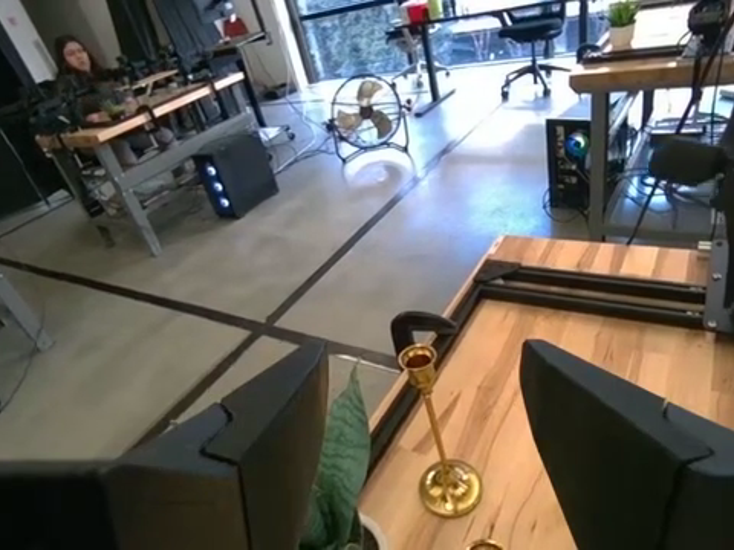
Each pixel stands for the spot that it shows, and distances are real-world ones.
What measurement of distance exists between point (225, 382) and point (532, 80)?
4.26 m

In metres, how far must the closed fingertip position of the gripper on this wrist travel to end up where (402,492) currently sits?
0.49

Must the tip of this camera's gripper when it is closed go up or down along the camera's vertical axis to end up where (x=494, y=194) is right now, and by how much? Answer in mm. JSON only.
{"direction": "up", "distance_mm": 529}

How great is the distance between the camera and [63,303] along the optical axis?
127.95 inches

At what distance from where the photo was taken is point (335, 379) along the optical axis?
203.4 cm

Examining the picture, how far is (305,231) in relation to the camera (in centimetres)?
331.8

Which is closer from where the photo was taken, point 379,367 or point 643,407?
point 643,407

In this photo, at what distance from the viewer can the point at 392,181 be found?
145.31 inches

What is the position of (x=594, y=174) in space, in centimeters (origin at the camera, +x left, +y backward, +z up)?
(-92.0, -197.3, 40.5)

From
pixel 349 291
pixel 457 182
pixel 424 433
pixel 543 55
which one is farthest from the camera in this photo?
pixel 543 55

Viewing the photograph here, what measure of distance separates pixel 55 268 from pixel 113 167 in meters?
1.07

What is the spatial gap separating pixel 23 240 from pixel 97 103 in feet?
6.19

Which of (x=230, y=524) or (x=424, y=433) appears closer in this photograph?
(x=230, y=524)

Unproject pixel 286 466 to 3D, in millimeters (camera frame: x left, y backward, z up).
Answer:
(12, -76, -30)

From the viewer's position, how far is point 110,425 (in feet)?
7.01

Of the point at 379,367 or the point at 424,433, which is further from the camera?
the point at 379,367

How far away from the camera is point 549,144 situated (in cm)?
268.8

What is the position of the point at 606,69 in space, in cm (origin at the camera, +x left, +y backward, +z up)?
(-85.4, -173.5, 73.4)

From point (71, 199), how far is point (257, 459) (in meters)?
6.12

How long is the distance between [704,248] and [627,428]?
86.0 cm

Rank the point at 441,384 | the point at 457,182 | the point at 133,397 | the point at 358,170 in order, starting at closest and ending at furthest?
the point at 441,384, the point at 133,397, the point at 457,182, the point at 358,170

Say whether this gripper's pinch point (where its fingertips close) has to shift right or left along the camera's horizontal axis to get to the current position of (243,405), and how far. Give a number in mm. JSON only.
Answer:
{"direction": "left", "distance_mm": 32}

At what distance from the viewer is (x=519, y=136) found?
12.669 ft

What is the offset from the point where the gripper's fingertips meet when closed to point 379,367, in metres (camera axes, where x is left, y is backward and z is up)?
(-0.041, -1.923, -0.360)

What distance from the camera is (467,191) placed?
3.24 metres

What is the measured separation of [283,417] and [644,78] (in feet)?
6.49

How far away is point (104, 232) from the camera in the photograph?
3959 mm
